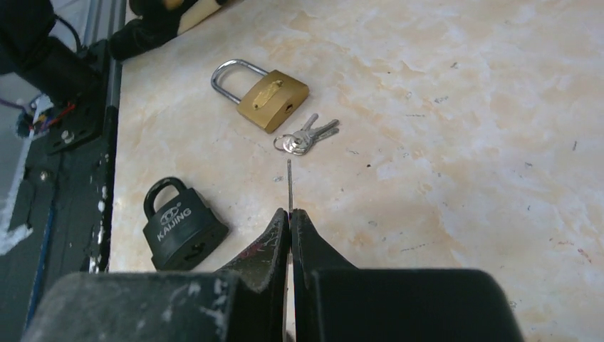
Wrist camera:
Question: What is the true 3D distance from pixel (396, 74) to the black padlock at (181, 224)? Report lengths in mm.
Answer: 216 millimeters

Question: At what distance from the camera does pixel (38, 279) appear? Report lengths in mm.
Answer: 271 millimeters

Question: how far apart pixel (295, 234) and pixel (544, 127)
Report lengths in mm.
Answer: 204 millimeters

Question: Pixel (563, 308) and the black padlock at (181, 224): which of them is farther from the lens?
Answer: The black padlock at (181, 224)

